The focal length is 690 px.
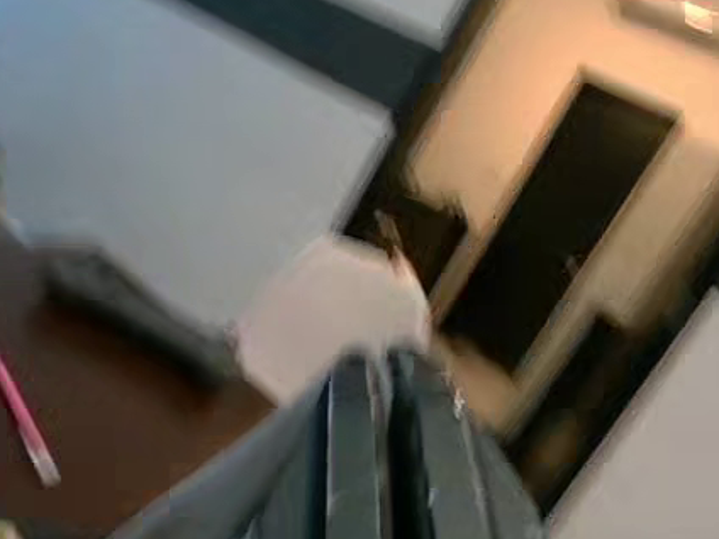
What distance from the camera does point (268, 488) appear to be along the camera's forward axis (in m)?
0.083

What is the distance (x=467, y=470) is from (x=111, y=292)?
24.22 inches

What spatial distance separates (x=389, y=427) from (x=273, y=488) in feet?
0.064

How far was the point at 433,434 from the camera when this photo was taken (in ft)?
0.270

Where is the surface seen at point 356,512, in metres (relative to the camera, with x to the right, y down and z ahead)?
(0.000, 0.025, 0.072)

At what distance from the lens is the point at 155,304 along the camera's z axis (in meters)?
0.661

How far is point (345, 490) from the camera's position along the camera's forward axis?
7.4 cm

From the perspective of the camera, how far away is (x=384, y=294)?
1261 millimetres

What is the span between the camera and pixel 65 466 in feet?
1.388

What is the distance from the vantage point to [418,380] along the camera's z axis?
0.303 ft

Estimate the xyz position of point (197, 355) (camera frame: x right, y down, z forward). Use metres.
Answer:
(-0.151, 0.080, 0.643)

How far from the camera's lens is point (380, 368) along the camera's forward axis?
0.108 meters

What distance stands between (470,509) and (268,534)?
2.1 cm

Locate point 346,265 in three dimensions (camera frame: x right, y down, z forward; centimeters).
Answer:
(-2.2, -0.7, 125.7)

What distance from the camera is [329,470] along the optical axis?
0.077 meters
